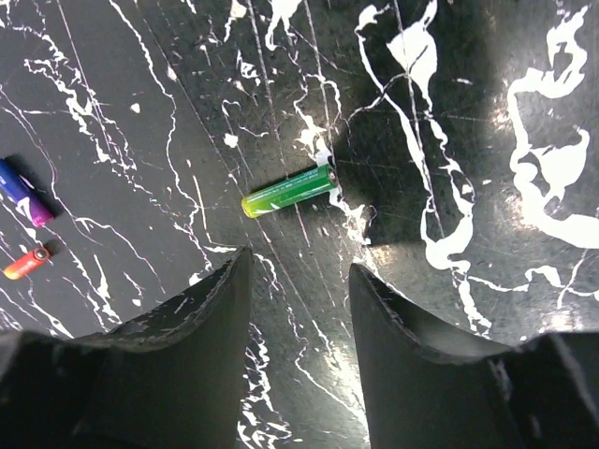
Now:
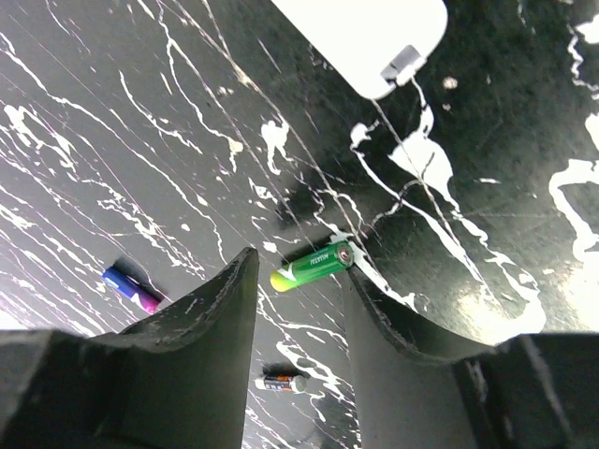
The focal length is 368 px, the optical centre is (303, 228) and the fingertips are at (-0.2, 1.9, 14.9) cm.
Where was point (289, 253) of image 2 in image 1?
[250, 149]
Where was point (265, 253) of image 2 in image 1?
[222, 147]
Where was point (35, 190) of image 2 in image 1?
out of view
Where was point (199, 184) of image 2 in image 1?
[176, 52]
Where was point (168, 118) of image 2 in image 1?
out of view
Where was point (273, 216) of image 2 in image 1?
[249, 101]
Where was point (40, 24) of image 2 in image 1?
out of view
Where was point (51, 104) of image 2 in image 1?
out of view
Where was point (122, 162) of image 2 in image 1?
[85, 9]
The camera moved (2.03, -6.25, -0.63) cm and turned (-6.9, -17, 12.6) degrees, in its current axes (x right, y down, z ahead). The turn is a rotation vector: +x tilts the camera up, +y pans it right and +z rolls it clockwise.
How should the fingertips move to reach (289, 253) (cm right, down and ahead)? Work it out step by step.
Match in image 1: (250, 149)
Lens distortion: small
Corrected for the turn = (250, 149) rotated by (6.9, 17, -12.6) degrees = (338, 104)
Disparity in y = 104 - 253 = -149 px
Pixels from centre = 104 - 228 = -124 px
Depth = (focal length * move down - pixels from centre * move ahead) / disparity = (368 * (-6.25) - (-124) * (-0.63)) / (-149) = (-2300 - 78.12) / (-149) = -2378.12 / (-149) = 16.0 cm
Right of the camera = (x - centre x) * depth / focal length = (289 - 303) * 16.0 / 368 = -0.6 cm
Down from the camera = (y - centre y) * depth / focal length = (253 - 228) * 16.0 / 368 = 1.1 cm
From the fingertips = (right, down, depth) - fingertips = (-0.6, 1.1, 16.0) - (-0.2, 1.9, 14.9) = (-0.4, -0.8, 1.1) cm
Between the fingers? maybe
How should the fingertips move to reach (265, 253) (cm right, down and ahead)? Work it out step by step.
Match in image 1: (222, 147)
Lens distortion: small
Corrected for the turn = (222, 147) rotated by (6.9, 17, -12.6) degrees = (310, 110)
Disparity in y = 110 - 253 = -143 px
Pixels from centre = 110 - 228 = -118 px
Depth = (focal length * move down - pixels from centre * move ahead) / disparity = (368 * (-6.25) - (-118) * (-0.63)) / (-143) = (-2300 - 74.34) / (-143) = -2374.34 / (-143) = 16.6 cm
Right of the camera = (x - centre x) * depth / focal length = (265 - 303) * 16.6 / 368 = -1.7 cm
Down from the camera = (y - centre y) * depth / focal length = (253 - 228) * 16.6 / 368 = 1.1 cm
From the fingertips = (right, down, depth) - fingertips = (-1.7, 1.1, 16.6) - (-0.2, 1.9, 14.9) = (-1.5, -0.8, 1.7) cm
Between the fingers? no
